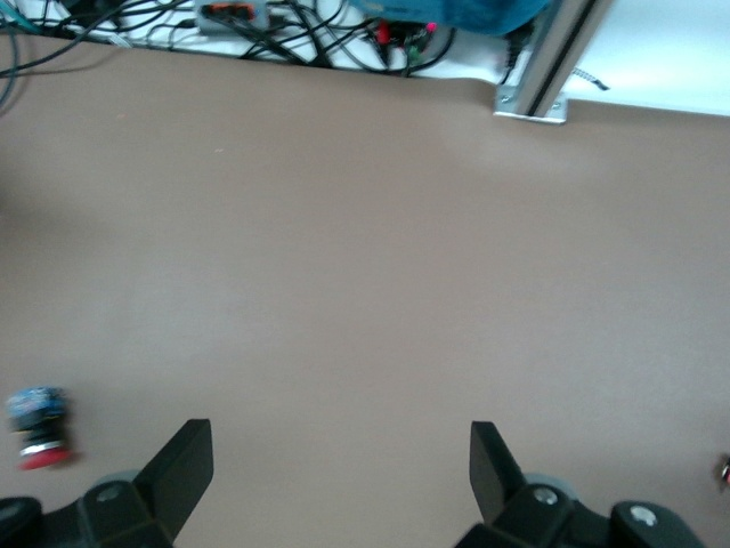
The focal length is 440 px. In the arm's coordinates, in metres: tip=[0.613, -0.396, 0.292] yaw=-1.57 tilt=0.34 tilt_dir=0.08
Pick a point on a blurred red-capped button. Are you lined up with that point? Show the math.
Blurred red-capped button: at (38, 425)
Where the gripper would land: (369, 413)
Error right in the picture: about -0.334 m
Error up in the picture: about -0.006 m
Picture right, in the arm's axes = (cos(yaw), sin(yaw)) = (cos(-1.57), sin(-1.57)) = (0.001, -1.000)
Picture up, in the arm's axes = (-sin(yaw), cos(yaw)) = (1.000, 0.001)
Move = error right * picture right + error up * picture up = -0.334 * (0.001, -1.000) + (-0.006) * (1.000, 0.001) = (-0.006, 0.334) m
Target = tip + move = (0.613, -0.396) + (-0.006, 0.334) = (0.607, -0.062) m
Length of the move = sqrt((-0.006)^2 + 0.334^2) = 0.334 m
Lined up (within 0.02 m)? 0.334 >= 0.02, so no
